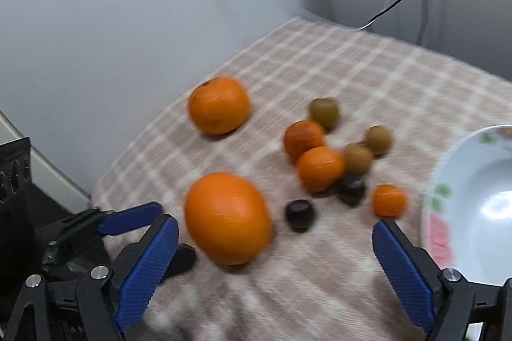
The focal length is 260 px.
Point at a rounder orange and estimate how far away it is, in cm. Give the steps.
Position in the image: (219, 105)
Opposite edges: (193, 123), (246, 88)
Span in the image = sqrt((246 - 193)**2 + (123 - 88)**2) = 64 px
Real span ~ 7.1 cm
Distance from the camera = focal length * real span / span in the image = 260 * 7.1 / 64 = 28.8 cm
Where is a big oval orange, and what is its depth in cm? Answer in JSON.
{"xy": [228, 216], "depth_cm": 16.6}
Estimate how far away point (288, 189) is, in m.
0.227
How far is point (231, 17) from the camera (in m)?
0.398
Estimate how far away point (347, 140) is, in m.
0.245
